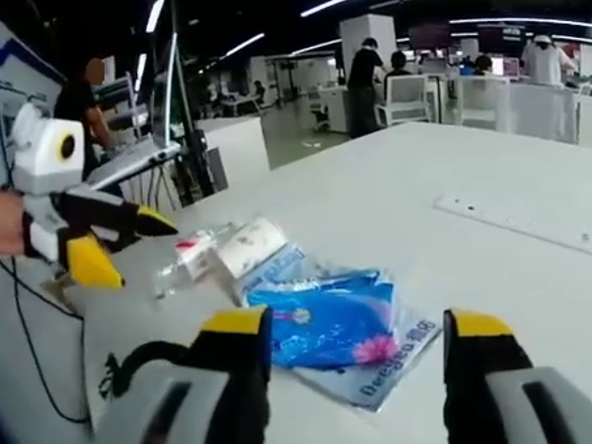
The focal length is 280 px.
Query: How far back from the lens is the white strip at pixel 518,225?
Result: 302 mm, roughly.
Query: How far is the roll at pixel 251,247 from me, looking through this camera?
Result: 328 mm from the camera.
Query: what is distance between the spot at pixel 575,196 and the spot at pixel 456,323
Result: I get 498 mm.
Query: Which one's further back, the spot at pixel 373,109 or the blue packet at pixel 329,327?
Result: The spot at pixel 373,109 is the farther one.
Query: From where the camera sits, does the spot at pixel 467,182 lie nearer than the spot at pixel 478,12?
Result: Yes.
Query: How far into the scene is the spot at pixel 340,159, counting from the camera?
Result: Maybe 703 mm.
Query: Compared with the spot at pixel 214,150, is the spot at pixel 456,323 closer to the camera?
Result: Yes.
